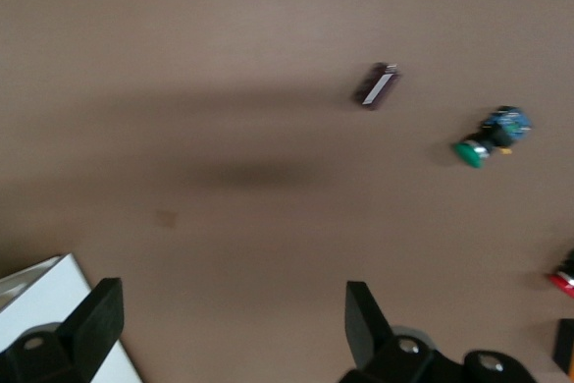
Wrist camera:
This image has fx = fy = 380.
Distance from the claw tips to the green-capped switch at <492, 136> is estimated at 0.405 metres.
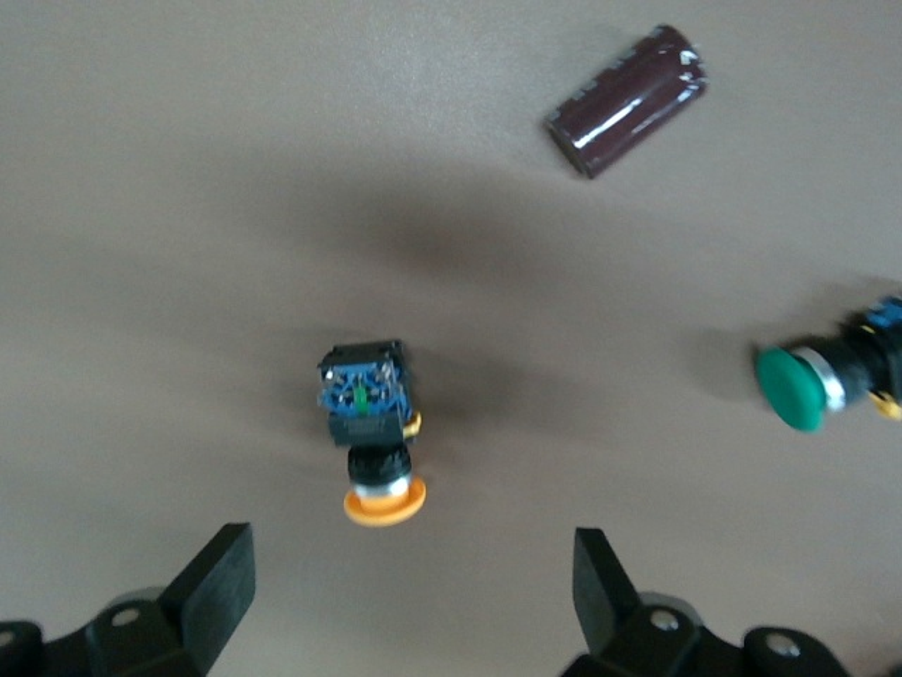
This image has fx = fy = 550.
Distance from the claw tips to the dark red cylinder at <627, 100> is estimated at 0.166 metres.
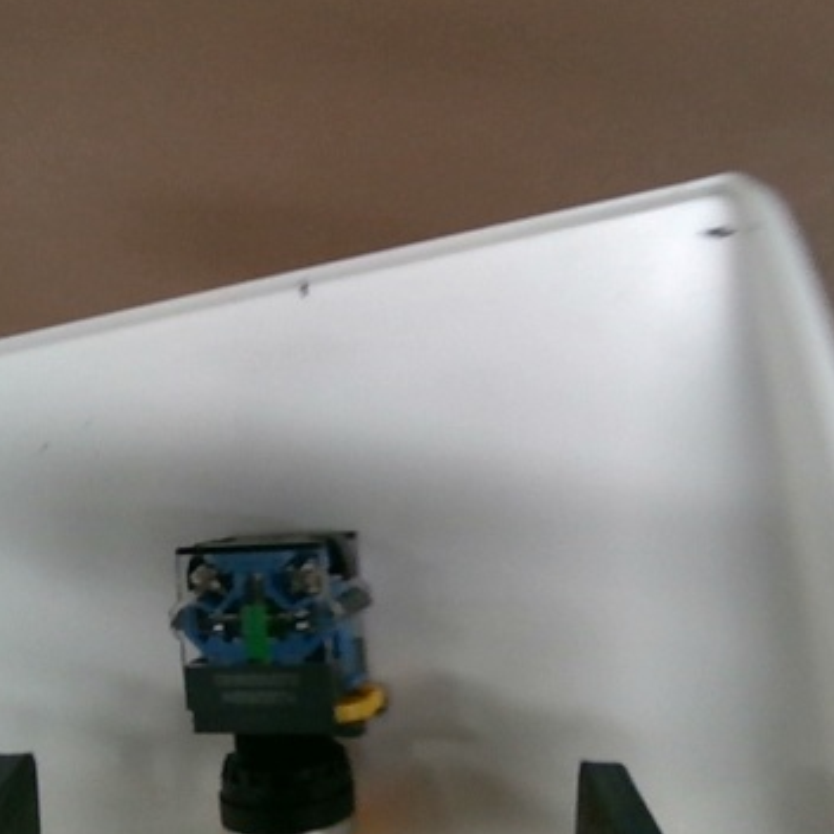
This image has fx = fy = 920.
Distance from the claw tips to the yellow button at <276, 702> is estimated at 0.032 metres.
